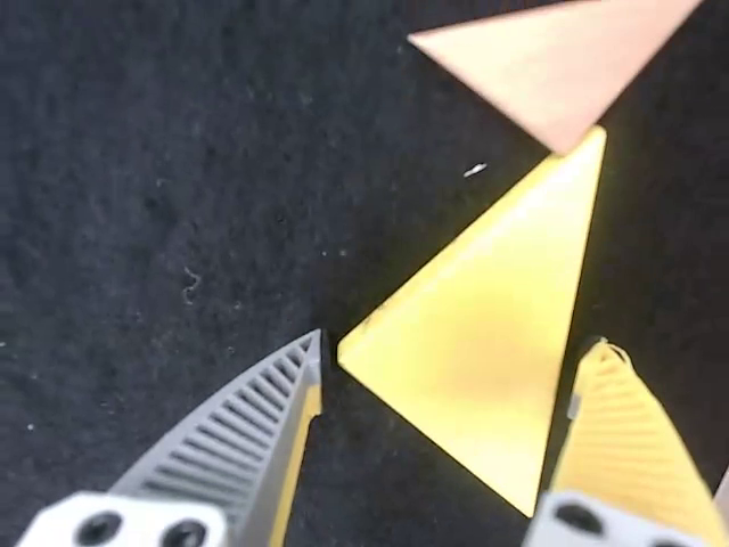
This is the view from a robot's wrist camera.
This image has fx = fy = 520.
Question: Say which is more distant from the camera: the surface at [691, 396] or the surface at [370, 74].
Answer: the surface at [691, 396]

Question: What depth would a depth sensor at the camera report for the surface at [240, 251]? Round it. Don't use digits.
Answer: eleven centimetres

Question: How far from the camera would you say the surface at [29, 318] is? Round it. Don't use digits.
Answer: eleven centimetres

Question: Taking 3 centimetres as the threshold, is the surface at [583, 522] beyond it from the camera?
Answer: yep

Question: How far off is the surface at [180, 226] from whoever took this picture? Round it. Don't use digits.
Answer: ten centimetres

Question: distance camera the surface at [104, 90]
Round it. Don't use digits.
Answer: nine centimetres

